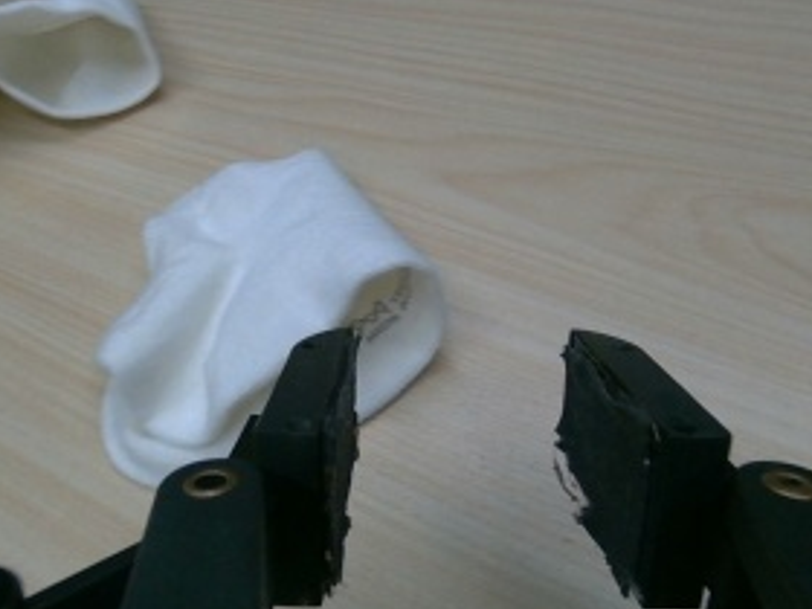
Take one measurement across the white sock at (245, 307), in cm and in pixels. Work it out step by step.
True size ≈ 8.5 cm
Edges: (99, 353), (418, 254)
Apparent size = sqrt((418 - 99)^2 + (353 - 254)^2) = 334 px
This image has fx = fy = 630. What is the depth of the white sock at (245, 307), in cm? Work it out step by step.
Distance from the camera = focal length * true size / apparent size = 630 * 8.5 / 334 = 16.0 cm
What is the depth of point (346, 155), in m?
0.218
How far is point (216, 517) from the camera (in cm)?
6.4
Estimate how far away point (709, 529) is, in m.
0.066
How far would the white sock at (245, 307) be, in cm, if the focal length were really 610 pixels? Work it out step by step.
Distance from the camera = focal length * true size / apparent size = 610 * 8.5 / 334 = 15.5 cm
